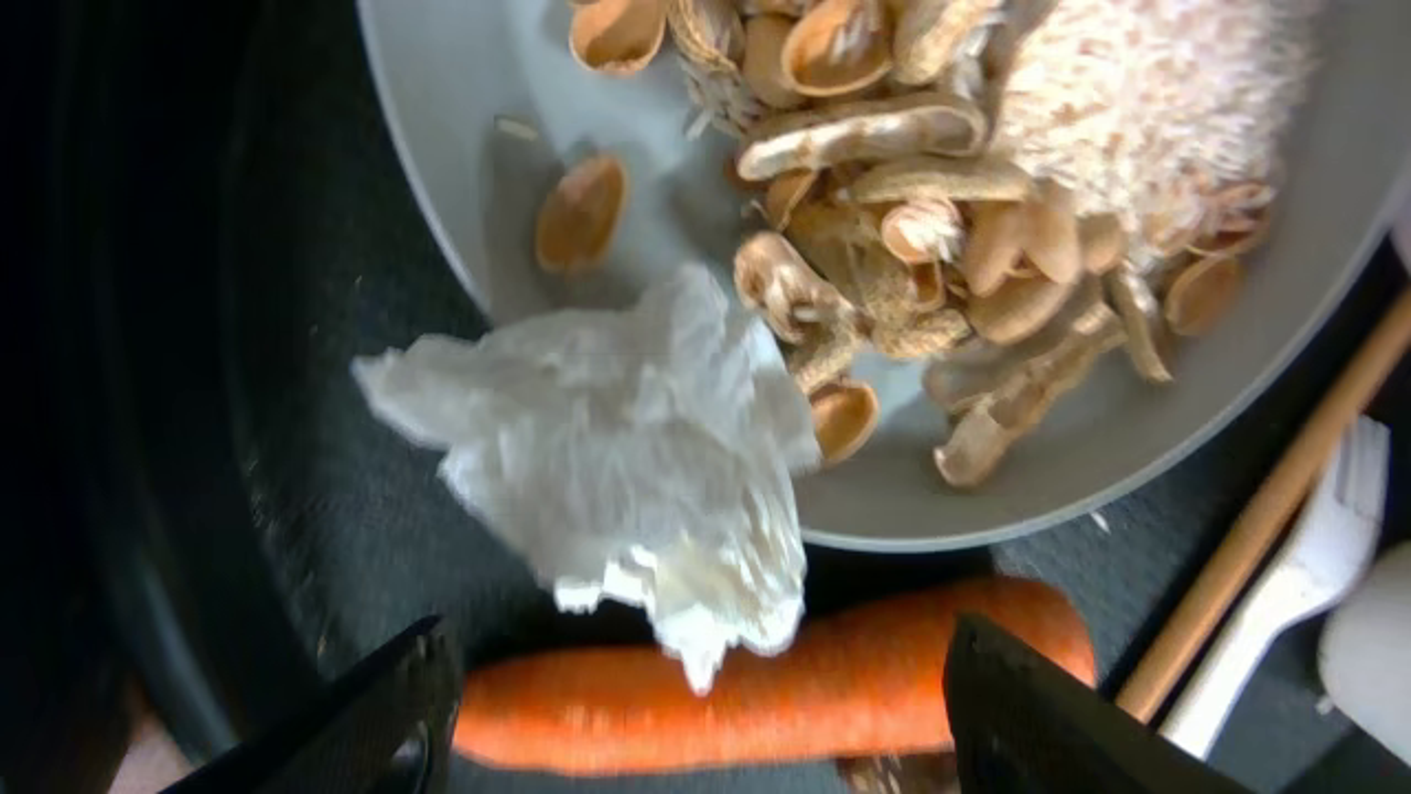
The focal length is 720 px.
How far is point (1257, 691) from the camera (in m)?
0.19
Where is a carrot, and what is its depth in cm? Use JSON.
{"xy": [761, 695], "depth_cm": 13.5}
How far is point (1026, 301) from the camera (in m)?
0.13
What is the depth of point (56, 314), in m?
0.10
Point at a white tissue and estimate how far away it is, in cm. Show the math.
Pixel: (607, 473)
Endpoints: (525, 561), (736, 298)
Size in pixels = √((736 − 525)² + (561 − 298)²) = 337 px
Physical size ≈ 4.5 cm
Depth = focal length × physical size ÷ size in pixels = 720 × 4.5 ÷ 337 = 9.6 cm
